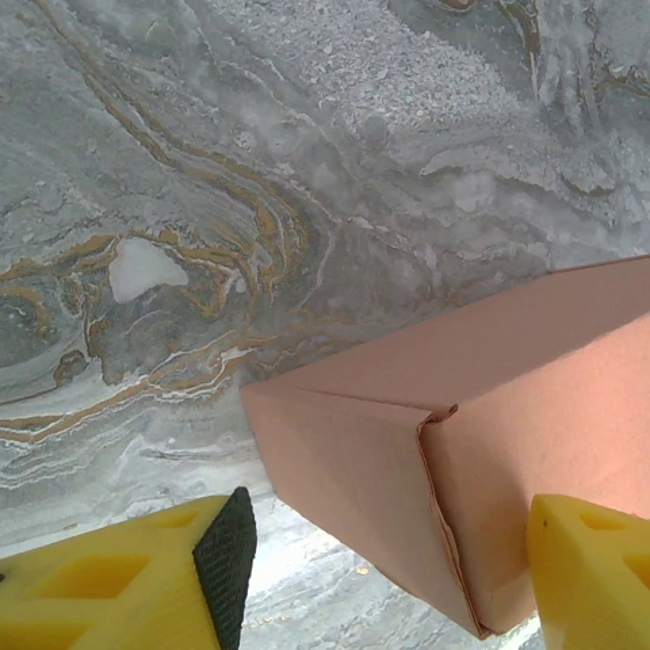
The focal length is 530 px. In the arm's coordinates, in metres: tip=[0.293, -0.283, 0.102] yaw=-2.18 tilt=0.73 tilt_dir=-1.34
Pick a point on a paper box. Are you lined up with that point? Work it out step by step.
Paper box: at (601, 385)
Where the gripper would land if it went straight down: (384, 525)
Offset right in the picture: about 0.040 m
Offset up in the picture: about 0.024 m
Picture right, in the arm's axes = (cos(yaw), sin(yaw)) = (cos(-2.18), sin(-2.18)) = (-0.572, -0.820)
Picture up, in the arm's axes = (-sin(yaw), cos(yaw)) = (0.820, -0.572)
Move = offset right * picture right + offset up * picture up = 0.040 * (-0.572, -0.820) + 0.024 * (0.820, -0.572) = (-0.003, -0.047) m
Target = tip + move = (0.293, -0.283) + (-0.003, -0.047) = (0.290, -0.330) m
Length of the move = sqrt((-0.003)^2 + (-0.047)^2) = 0.047 m
Lined up (within 0.02 m)? 0.047 >= 0.02, so no
